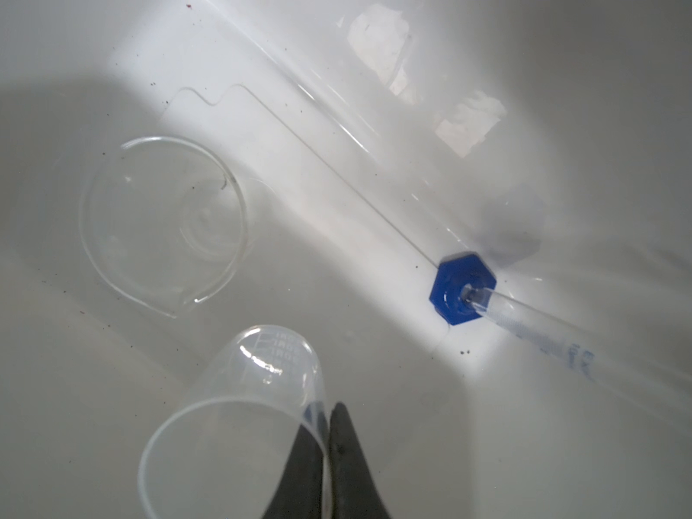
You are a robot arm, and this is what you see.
Measure the point at (28, 372) to the point at (8, 87), straight line.
(A) 10 cm
(B) 16 cm
(C) 25 cm

B

How far is the point at (452, 249) from me, looking through this camera?
(A) 72 cm
(B) 37 cm
(C) 10 cm
(D) 19 cm

D

Depth of the point at (247, 234) from the viewer?
(A) 26 cm
(B) 17 cm
(C) 40 cm

B

From where this photo was taken, how far away is the point at (8, 87)?
(A) 14 cm
(B) 7 cm

A

Let me know the depth of the point at (365, 360).
(A) 9 cm
(B) 19 cm

B

distance camera the point at (471, 276)
(A) 19 cm
(B) 9 cm

A

Q: distance between the point at (452, 249) and the point at (471, 276)? Report lengths in centimeters. No need to be exact.

2 cm

